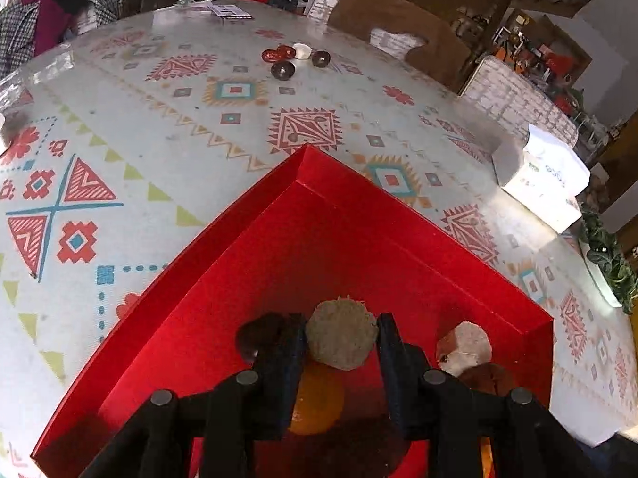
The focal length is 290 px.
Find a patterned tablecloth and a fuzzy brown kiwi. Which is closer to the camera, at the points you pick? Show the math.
Patterned tablecloth: pixel (107, 127), depth ≈ 16.6 cm
Fuzzy brown kiwi: pixel (341, 333), depth ≈ 11.1 cm
Depths: 11.1 < 16.6
Closer to the camera: fuzzy brown kiwi
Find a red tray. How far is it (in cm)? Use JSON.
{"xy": [267, 221], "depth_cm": 17.1}
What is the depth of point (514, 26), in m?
1.649
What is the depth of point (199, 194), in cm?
16.8
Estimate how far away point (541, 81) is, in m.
1.865
